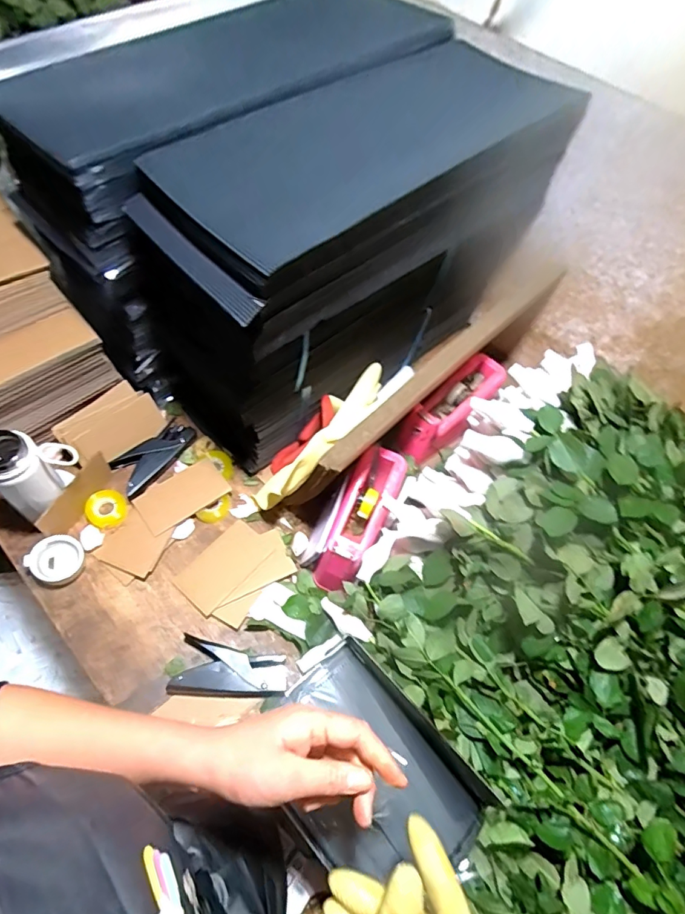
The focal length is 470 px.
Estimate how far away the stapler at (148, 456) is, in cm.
77.1
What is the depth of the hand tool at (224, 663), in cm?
62.3
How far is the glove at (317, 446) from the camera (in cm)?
72.9
